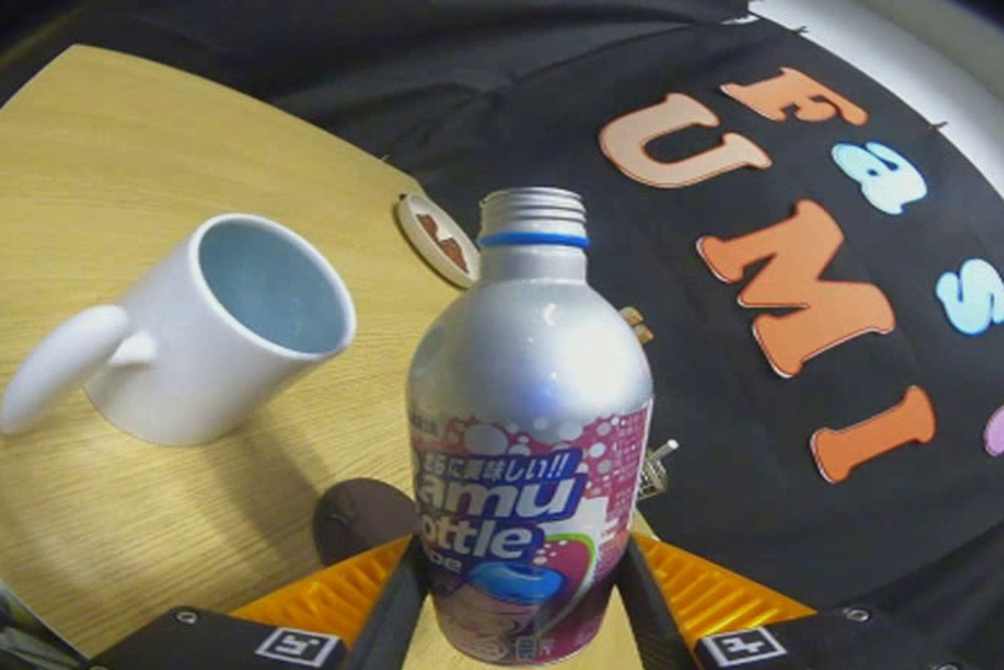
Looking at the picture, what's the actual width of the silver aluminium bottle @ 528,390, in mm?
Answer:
60 mm
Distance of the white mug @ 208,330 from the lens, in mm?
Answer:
132 mm
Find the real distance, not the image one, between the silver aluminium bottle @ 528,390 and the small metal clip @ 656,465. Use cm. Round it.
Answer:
60 cm
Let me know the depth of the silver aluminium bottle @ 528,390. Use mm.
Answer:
101 mm
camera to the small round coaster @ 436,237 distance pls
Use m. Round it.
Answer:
0.65 m
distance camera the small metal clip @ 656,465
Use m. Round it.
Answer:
0.65 m
